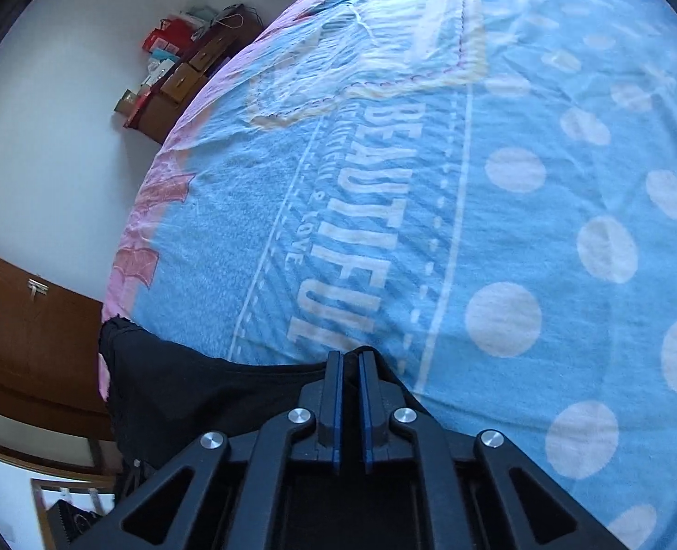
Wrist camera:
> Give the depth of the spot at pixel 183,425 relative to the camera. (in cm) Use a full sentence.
Relative to the camera, the spot at pixel 183,425 sits at a depth of 14.2cm.
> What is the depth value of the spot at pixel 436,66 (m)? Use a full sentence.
The distance from the camera to the spot at pixel 436,66 is 0.157m.
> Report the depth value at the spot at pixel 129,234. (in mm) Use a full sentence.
The estimated depth of the spot at pixel 129,234 from the camera is 393mm.
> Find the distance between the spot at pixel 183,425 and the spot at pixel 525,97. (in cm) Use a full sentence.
The spot at pixel 183,425 and the spot at pixel 525,97 are 28.3cm apart.
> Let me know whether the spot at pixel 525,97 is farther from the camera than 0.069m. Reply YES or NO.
YES.
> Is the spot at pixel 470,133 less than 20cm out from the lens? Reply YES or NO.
YES.
